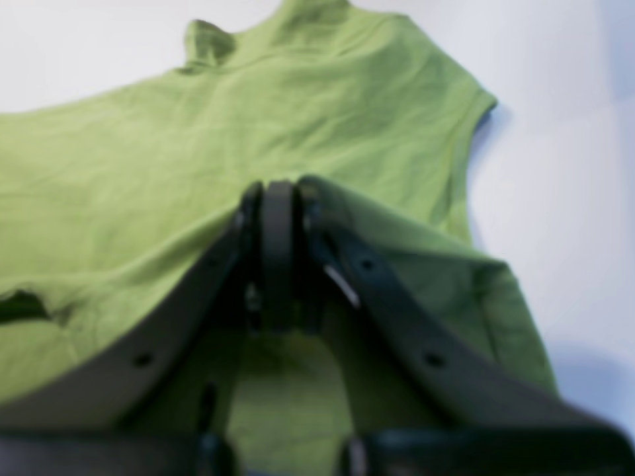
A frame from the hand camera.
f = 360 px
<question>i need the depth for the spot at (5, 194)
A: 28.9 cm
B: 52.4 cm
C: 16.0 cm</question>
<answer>A</answer>
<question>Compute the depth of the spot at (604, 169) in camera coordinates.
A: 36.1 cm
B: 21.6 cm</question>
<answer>B</answer>
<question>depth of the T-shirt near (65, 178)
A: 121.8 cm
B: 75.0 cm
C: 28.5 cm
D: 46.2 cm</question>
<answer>C</answer>
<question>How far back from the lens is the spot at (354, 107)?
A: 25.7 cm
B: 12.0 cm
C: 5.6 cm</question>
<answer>A</answer>
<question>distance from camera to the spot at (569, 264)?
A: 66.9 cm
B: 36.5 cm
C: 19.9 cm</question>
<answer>C</answer>
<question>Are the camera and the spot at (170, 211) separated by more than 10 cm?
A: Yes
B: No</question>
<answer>A</answer>
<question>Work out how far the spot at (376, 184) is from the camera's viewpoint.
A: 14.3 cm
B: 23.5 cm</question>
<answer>B</answer>
